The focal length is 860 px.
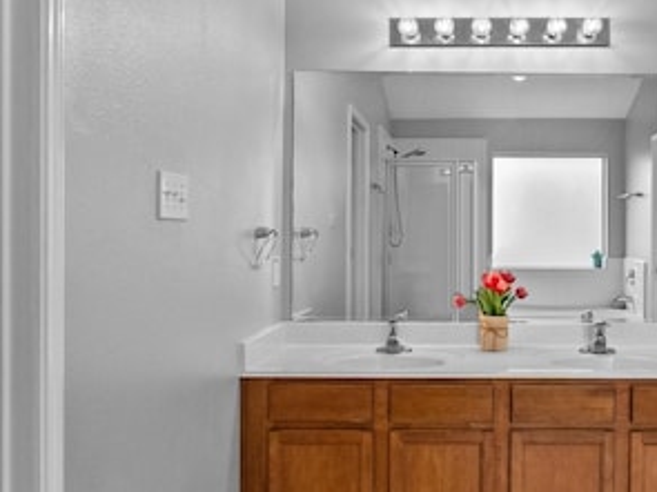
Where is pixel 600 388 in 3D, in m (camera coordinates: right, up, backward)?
(0.92, -0.48, -2.79)

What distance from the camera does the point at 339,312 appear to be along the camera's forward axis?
11.5 ft

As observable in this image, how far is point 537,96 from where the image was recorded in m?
3.41

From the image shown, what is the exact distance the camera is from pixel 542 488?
111 inches

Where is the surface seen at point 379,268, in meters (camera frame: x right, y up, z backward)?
(0.22, -0.09, -3.50)

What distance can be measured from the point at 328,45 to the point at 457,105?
0.57 metres

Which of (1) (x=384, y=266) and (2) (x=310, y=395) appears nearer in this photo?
(2) (x=310, y=395)

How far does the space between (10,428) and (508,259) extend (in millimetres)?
2268

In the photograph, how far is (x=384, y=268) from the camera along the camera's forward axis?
11.5 feet

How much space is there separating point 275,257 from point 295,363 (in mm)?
544

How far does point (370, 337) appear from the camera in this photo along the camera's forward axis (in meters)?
3.49

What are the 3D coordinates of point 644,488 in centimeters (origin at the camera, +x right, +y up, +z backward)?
(106, -82, -276)

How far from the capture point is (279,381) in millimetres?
2973

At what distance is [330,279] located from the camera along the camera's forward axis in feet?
11.5

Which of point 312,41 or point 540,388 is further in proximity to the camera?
point 312,41

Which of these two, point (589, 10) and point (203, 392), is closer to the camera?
point (203, 392)

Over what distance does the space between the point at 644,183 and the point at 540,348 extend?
0.80m

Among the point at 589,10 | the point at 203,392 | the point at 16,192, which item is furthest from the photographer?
the point at 589,10

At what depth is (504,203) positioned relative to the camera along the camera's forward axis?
346 centimetres

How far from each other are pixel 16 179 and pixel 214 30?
112 centimetres

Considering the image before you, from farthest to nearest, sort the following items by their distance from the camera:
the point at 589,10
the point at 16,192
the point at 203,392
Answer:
the point at 589,10, the point at 203,392, the point at 16,192

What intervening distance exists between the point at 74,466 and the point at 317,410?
4.23 feet

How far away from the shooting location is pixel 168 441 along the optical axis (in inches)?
89.8
